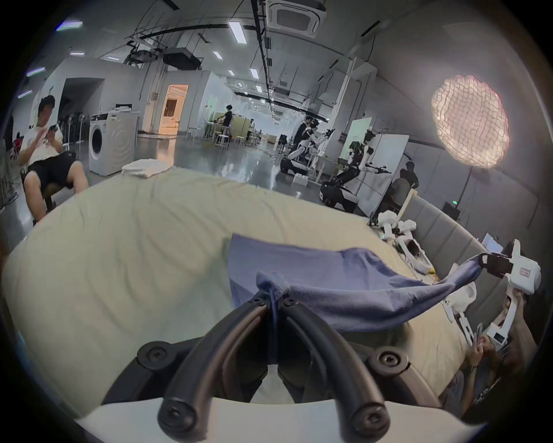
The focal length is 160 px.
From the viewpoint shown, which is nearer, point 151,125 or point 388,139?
point 388,139

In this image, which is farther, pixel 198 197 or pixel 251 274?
pixel 198 197

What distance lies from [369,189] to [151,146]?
213.27 inches

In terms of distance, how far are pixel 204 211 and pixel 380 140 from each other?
12.221ft

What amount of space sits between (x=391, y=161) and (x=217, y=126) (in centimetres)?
597.3

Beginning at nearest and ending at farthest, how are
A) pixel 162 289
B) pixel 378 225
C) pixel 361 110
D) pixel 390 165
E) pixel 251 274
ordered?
1. pixel 162 289
2. pixel 251 274
3. pixel 378 225
4. pixel 390 165
5. pixel 361 110

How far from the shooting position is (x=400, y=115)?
16.631 feet

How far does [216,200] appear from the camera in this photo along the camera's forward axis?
65.6cm

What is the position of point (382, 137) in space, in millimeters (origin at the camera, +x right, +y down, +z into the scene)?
(2258, -1812, 2724)

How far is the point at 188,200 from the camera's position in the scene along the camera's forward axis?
0.585m

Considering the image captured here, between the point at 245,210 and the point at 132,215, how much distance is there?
1.408 ft

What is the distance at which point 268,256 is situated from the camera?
0.444 meters

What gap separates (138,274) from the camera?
256 millimetres

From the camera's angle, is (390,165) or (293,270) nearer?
(293,270)

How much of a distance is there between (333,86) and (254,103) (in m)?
3.459

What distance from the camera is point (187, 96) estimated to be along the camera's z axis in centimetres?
454.9

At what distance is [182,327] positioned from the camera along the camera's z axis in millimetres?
212

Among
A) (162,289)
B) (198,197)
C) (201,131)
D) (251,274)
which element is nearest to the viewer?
(162,289)

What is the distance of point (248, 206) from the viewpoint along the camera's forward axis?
696 millimetres

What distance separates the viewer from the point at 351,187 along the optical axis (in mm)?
3792

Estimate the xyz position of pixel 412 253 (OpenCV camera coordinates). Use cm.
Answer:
(83.2, 19.1, 77.1)

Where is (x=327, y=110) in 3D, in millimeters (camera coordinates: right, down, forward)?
(2223, -4904, 5922)

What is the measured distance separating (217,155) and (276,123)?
3.664 metres
